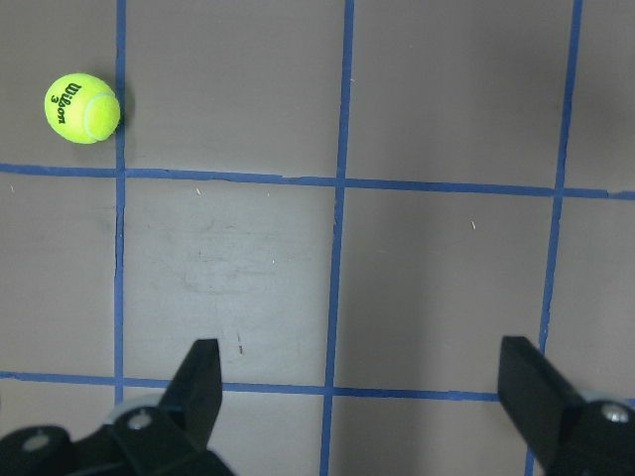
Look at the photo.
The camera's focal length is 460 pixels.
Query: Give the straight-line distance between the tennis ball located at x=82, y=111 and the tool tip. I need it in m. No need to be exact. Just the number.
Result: 0.40
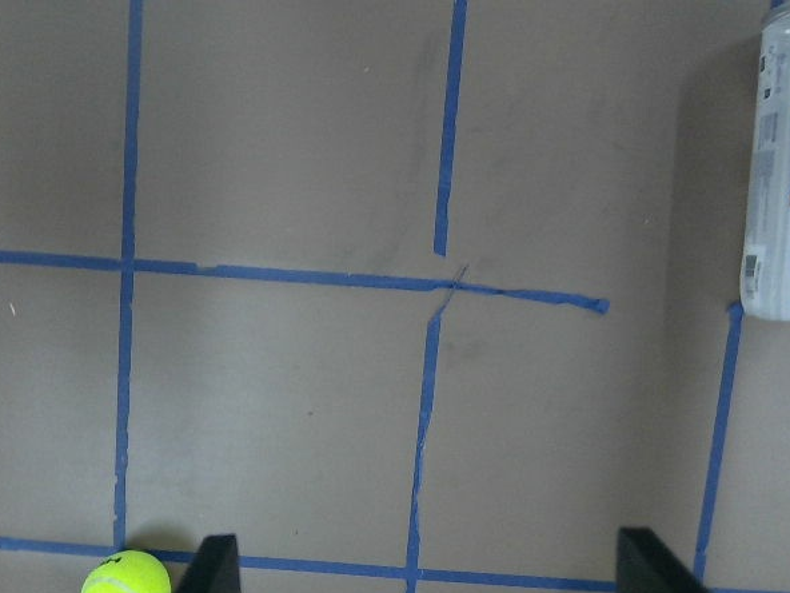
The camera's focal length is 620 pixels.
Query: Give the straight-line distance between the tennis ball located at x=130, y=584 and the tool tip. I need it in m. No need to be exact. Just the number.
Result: 0.39
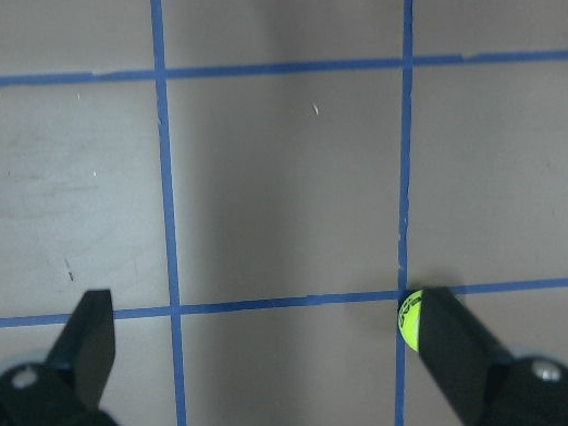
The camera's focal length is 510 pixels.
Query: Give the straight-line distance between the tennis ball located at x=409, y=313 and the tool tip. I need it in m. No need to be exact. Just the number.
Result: 0.40
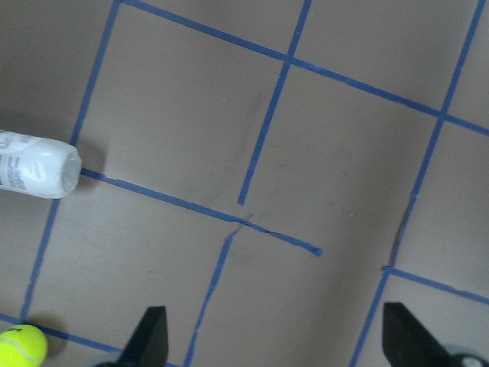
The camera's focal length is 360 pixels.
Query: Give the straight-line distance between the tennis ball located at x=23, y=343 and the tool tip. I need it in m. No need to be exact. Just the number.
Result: 0.45
